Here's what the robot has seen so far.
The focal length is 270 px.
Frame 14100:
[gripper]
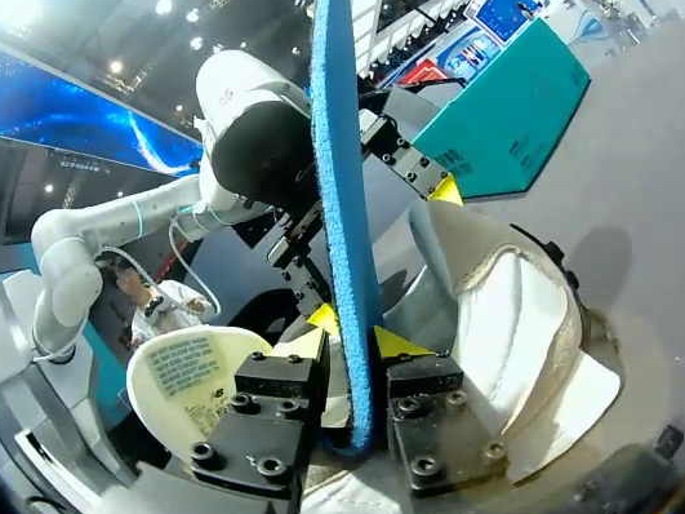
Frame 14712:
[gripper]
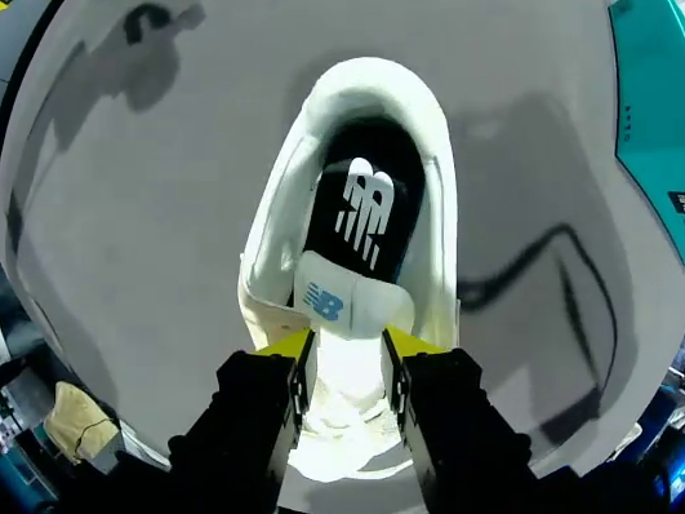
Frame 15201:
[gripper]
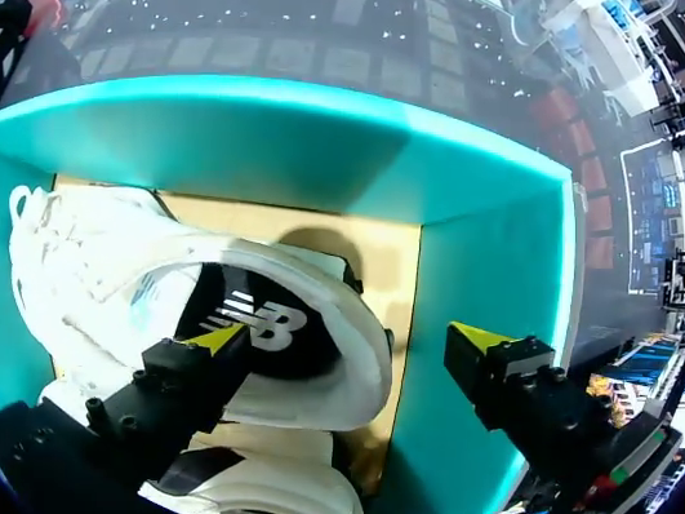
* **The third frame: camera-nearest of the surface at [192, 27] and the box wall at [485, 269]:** The box wall at [485, 269]
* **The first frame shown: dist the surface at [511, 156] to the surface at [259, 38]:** 6.56m
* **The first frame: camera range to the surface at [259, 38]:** 4.41m
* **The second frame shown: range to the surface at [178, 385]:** 0.23m
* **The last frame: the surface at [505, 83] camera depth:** 0.24m
